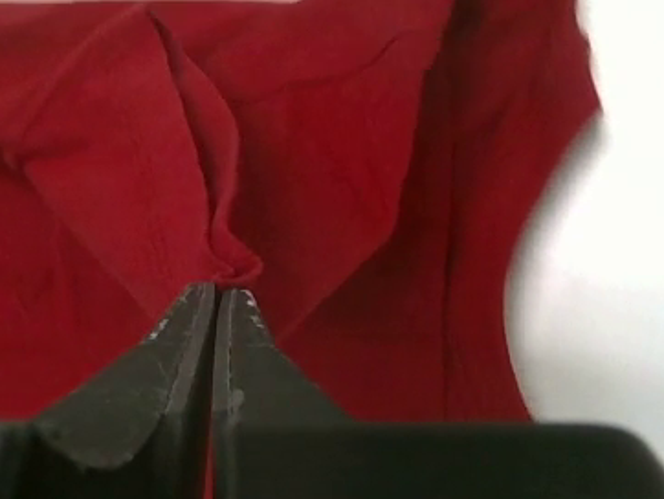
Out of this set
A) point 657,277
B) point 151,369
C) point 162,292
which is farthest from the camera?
point 657,277

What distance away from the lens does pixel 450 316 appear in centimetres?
28.4

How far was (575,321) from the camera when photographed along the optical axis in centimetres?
27.1

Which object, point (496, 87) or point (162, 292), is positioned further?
point (496, 87)

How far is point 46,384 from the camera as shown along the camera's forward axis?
338mm

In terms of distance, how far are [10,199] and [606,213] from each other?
280 mm

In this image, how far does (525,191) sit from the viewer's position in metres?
0.28

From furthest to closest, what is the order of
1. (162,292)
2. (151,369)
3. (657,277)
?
(657,277) → (162,292) → (151,369)

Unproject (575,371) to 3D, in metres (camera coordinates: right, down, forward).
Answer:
(0.086, 0.043, 0.269)

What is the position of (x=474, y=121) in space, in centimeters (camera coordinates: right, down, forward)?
(5.4, -5.0, 28.6)

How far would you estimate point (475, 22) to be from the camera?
0.937 feet

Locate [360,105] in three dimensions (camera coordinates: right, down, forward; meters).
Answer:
(0.011, -0.057, 0.287)

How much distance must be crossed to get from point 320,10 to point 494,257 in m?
0.12

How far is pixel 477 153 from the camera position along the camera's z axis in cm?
28.5

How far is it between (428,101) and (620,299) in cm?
10.1

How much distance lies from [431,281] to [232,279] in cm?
10.9

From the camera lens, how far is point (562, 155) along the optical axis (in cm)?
27.5

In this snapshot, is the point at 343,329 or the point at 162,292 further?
the point at 343,329

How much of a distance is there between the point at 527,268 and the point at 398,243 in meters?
0.05

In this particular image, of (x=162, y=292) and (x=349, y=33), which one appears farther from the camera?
(x=349, y=33)

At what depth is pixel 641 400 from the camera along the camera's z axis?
10.33 inches

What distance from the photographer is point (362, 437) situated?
0.03 m

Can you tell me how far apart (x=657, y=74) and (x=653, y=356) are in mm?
100
